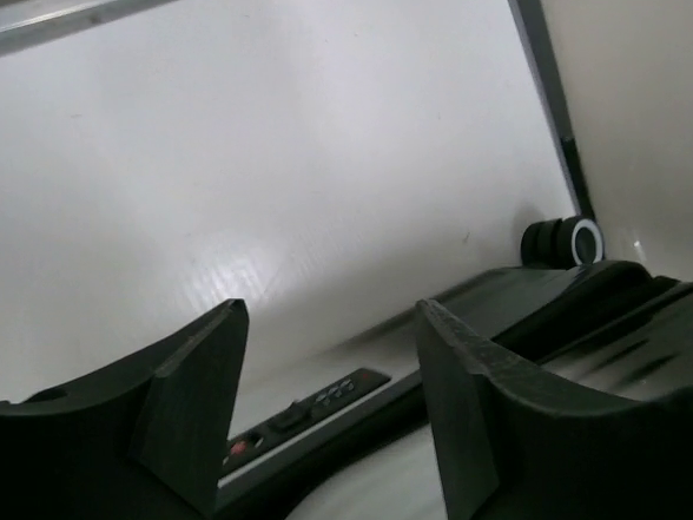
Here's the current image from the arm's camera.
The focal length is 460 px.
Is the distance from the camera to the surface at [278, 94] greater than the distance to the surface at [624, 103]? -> No
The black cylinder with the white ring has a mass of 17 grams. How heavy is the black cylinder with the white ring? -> 17 grams
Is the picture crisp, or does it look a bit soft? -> It looks a bit soft and grainy, with dim, greyish lighting.
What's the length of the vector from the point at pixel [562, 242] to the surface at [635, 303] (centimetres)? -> Roughly 12.0 cm
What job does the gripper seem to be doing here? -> Unclear; nothing is being gripped
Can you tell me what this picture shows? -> Two black gripper fingers reach over a pale, smooth surface, with a dark strip of small controls between them and a short black cylinder with a white ring at the right.
